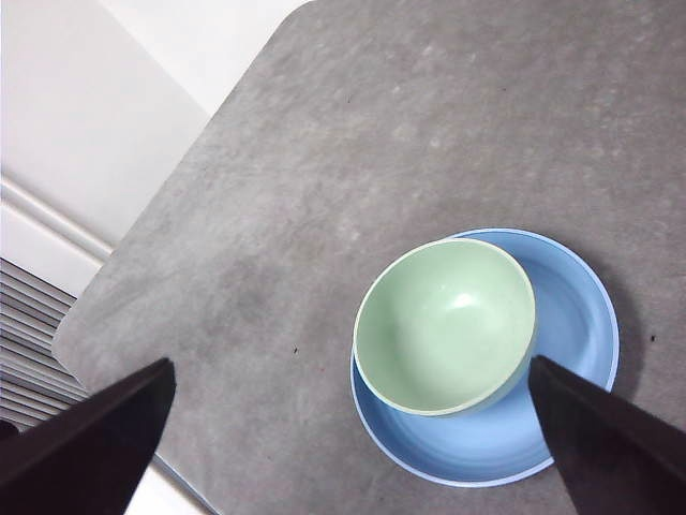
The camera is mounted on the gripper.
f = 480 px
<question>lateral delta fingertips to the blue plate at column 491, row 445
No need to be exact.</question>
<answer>Measured left/right from the fingertips, the blue plate at column 491, row 445 sits 9 centimetres to the right.</answer>
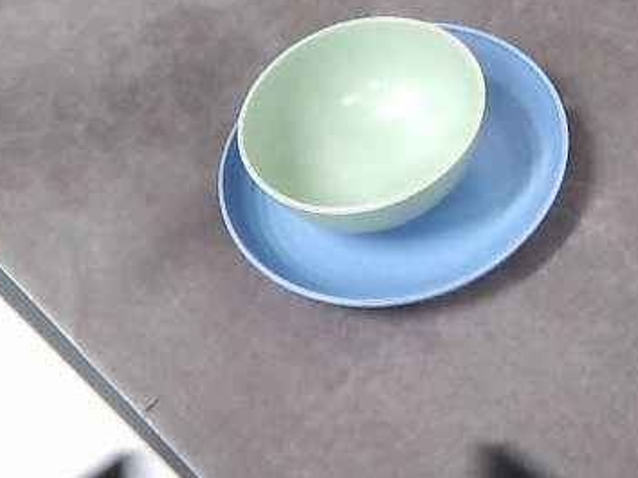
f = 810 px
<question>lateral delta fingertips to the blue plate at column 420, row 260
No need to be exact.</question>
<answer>Measured left/right from the fingertips, the blue plate at column 420, row 260 sits 6 centimetres to the right.</answer>
